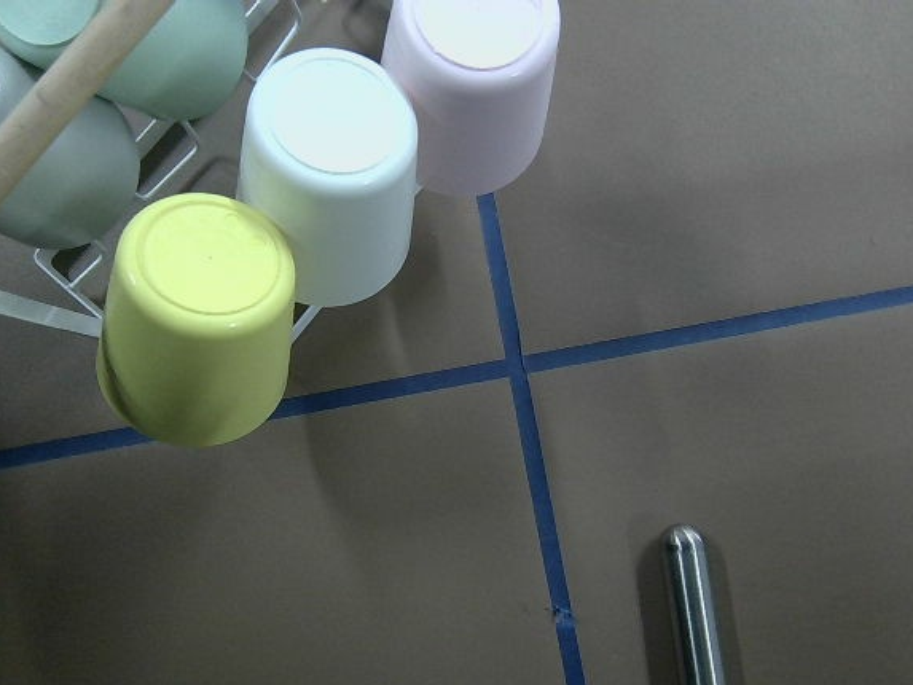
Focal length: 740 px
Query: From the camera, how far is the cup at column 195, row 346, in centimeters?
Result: I'd estimate 24.3 cm.
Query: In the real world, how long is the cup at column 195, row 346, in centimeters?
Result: Roughly 9.7 cm.
